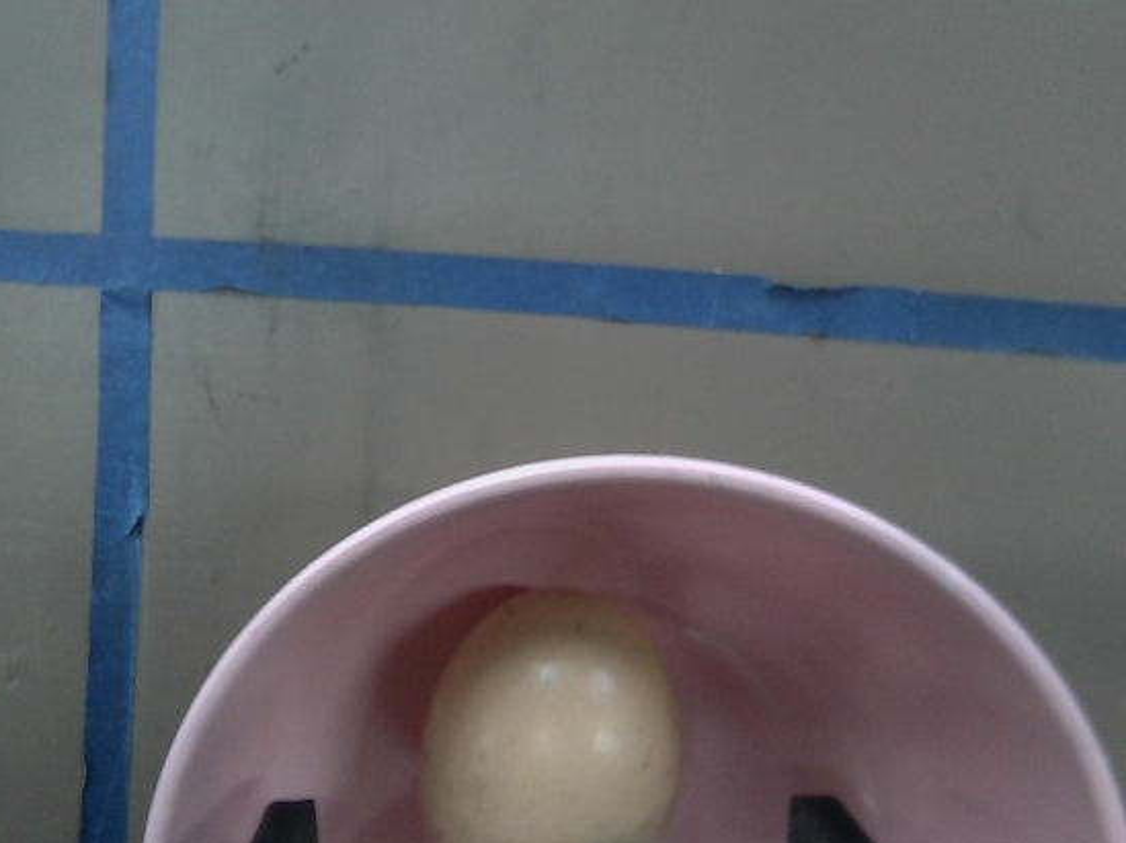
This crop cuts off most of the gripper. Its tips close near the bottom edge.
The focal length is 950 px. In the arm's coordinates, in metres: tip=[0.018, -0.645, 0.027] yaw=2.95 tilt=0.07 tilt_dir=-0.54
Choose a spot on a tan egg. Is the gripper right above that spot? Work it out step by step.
Tan egg: at (548, 780)
Going straight down, the gripper lands at: (548, 836)
Error right in the picture ≈ -0.001 m
Error up in the picture ≈ 0.014 m
Picture right, in the arm's axes = (cos(yaw), sin(yaw)) = (cos(2.95), sin(2.95)) = (-0.982, 0.190)
Picture up, in the arm's axes = (-sin(yaw), cos(yaw)) = (-0.190, -0.982)
Move = error right × picture right + error up × picture up = -0.001 × (-0.982, 0.190) + 0.014 × (-0.190, -0.982) = (-0.002, -0.014) m
Target = tip + move = (0.018, -0.645) + (-0.002, -0.014) = (0.016, -0.659) m
Distance to move = √((-0.002)² + (-0.014)²) = 0.014 m
Lined up (within 0.02 m)? 0.014 < 0.02, so yes
